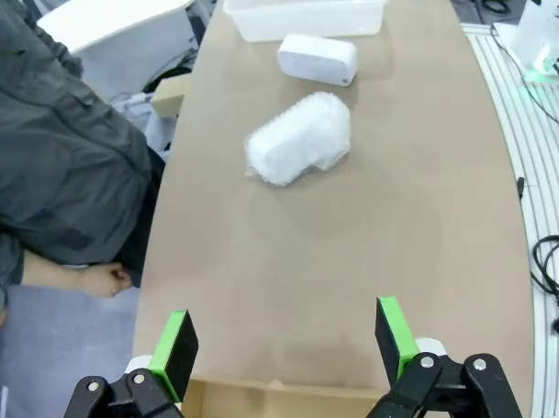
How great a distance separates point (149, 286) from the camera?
49.8 cm

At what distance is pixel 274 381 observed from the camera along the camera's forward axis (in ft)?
1.33

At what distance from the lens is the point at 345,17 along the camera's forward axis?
0.56 m

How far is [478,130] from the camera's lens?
48.1 cm

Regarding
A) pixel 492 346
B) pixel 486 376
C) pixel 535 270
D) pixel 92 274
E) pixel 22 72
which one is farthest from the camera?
pixel 92 274

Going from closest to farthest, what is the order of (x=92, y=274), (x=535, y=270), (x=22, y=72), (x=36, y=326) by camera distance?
(x=22, y=72), (x=535, y=270), (x=92, y=274), (x=36, y=326)

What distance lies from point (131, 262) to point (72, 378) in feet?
4.23

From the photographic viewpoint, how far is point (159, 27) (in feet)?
7.96

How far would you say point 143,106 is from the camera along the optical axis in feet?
6.12

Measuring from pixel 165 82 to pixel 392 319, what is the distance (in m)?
1.85

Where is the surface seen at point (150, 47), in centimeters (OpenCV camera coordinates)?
(-103.8, -130.9, 233.2)

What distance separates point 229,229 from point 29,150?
1.181ft

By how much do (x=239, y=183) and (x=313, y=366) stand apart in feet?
0.99

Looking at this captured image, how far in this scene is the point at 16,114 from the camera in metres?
0.40

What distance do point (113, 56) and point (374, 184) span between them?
2.82m

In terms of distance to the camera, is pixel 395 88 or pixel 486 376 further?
pixel 395 88

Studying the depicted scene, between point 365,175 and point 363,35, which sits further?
point 363,35

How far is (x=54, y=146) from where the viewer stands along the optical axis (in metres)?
0.48

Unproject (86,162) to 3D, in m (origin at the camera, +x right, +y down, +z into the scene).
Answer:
(-0.358, -0.088, 0.547)

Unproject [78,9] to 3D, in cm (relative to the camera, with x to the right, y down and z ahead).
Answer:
(-90.4, -90.9, 111.7)

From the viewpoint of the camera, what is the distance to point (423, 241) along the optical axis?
437 mm

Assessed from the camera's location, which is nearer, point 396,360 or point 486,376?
point 486,376

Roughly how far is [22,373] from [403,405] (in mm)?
2413
